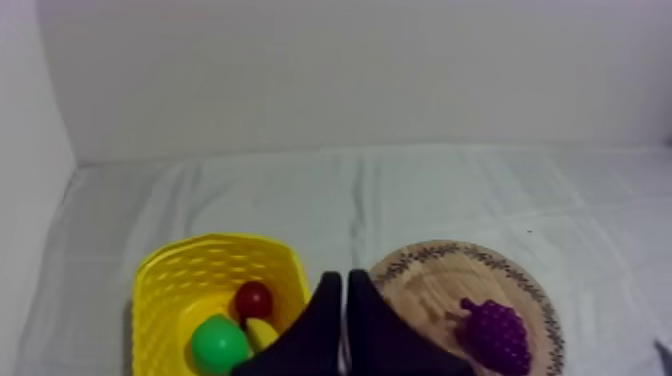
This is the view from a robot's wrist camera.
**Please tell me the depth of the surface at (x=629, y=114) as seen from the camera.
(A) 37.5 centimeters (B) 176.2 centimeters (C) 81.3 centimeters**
(C) 81.3 centimeters

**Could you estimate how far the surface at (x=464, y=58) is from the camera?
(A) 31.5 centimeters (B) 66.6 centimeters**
(B) 66.6 centimeters

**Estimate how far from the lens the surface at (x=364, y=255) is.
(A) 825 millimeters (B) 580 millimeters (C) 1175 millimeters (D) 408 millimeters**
(B) 580 millimeters

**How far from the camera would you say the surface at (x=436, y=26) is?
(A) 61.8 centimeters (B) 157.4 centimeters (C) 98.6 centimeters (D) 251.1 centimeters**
(A) 61.8 centimeters

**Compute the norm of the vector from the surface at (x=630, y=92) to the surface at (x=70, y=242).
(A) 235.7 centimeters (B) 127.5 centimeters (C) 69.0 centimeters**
(B) 127.5 centimeters

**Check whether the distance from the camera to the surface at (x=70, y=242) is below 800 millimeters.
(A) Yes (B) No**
(A) Yes

